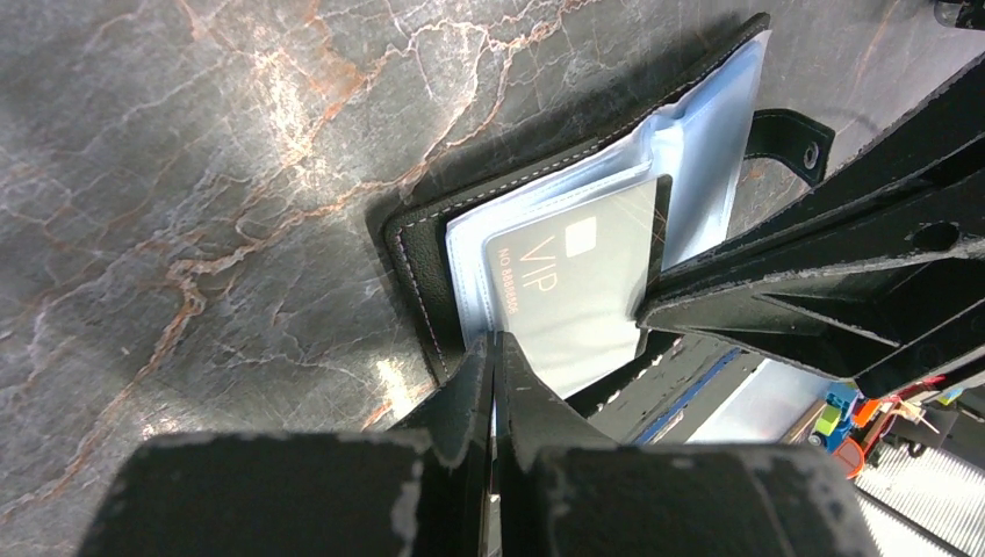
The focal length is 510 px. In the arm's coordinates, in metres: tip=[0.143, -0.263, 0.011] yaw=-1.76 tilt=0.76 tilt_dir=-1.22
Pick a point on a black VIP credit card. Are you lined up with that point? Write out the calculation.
Black VIP credit card: pixel (569, 261)
Spot straight below the gripper: (481, 333)
Gap right in the picture ~ 0.022 m
Gap up in the picture ~ 0.023 m
Picture right, in the arm's axes = (cos(yaw), sin(yaw)) = (cos(-1.76), sin(-1.76)) = (-0.188, -0.982)
Picture up, in the arm's axes = (-sin(yaw), cos(yaw)) = (0.982, -0.188)
Move = gap right * picture right + gap up * picture up = 0.022 * (-0.188, -0.982) + 0.023 * (0.982, -0.188) = (0.018, -0.026) m
Target = tip + move = (0.143, -0.263) + (0.018, -0.026) = (0.161, -0.289) m
Length of the move = sqrt(0.018**2 + (-0.026)**2) = 0.032 m
Lined up (within 0.02 m)? 0.032 >= 0.02, so no
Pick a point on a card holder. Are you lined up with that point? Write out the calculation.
Card holder: pixel (788, 136)
Spot straight below the gripper: (481, 333)
Gap right in the picture ~ 0.138 m
Gap up in the picture ~ 0.042 m
Picture right, in the arm's axes = (cos(yaw), sin(yaw)) = (cos(-1.76), sin(-1.76)) = (-0.188, -0.982)
Picture up, in the arm's axes = (-sin(yaw), cos(yaw)) = (0.982, -0.188)
Move = gap right * picture right + gap up * picture up = 0.138 * (-0.188, -0.982) + 0.042 * (0.982, -0.188) = (0.015, -0.143) m
Target = tip + move = (0.143, -0.263) + (0.015, -0.143) = (0.158, -0.406) m
Length of the move = sqrt(0.015**2 + (-0.143)**2) = 0.144 m
Lined up (within 0.02 m)? 0.144 >= 0.02, so no
